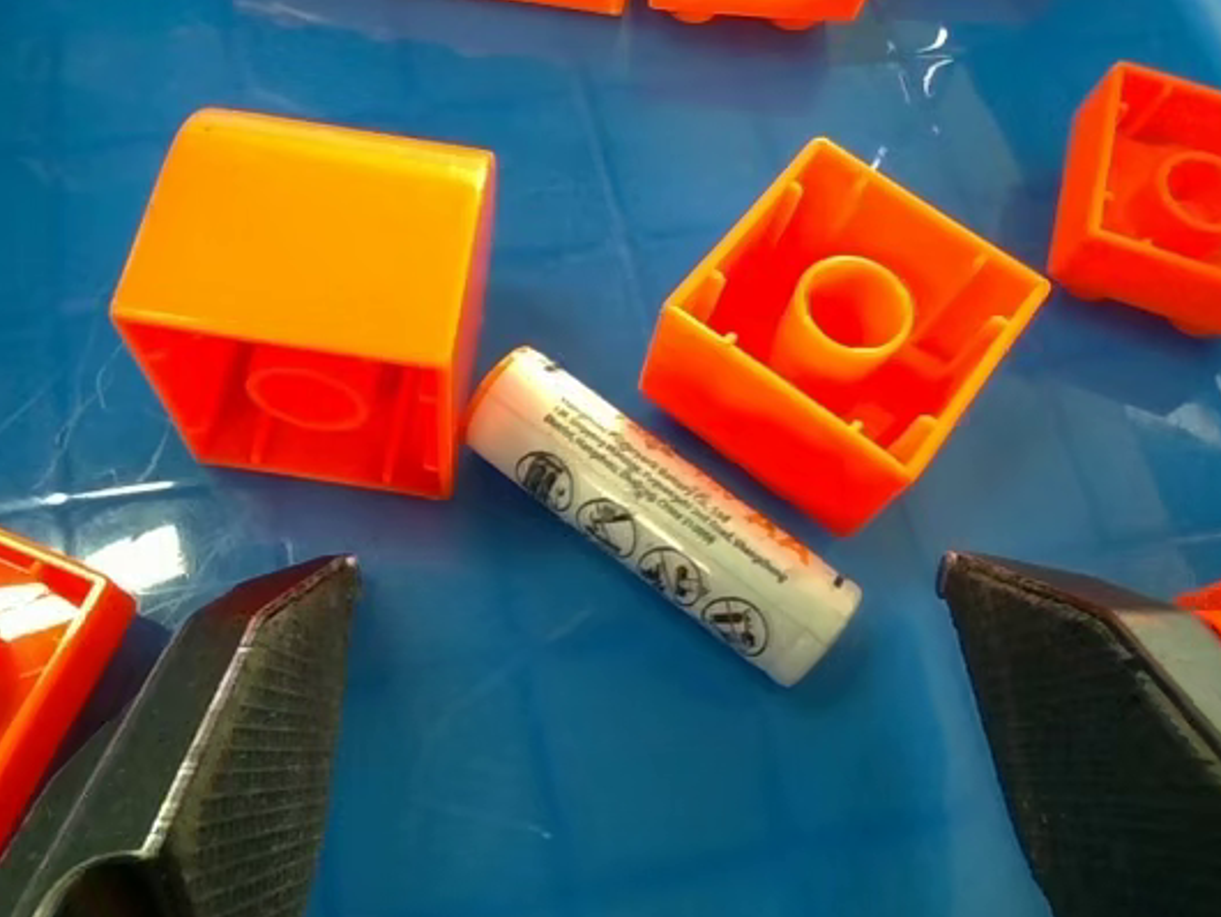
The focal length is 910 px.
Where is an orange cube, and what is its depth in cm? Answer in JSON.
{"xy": [309, 296], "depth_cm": 8.9}
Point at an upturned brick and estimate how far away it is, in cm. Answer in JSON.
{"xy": [848, 330], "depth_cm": 11.3}
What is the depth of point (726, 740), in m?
0.11
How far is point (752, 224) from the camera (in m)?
0.11
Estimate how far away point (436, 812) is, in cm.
10.4
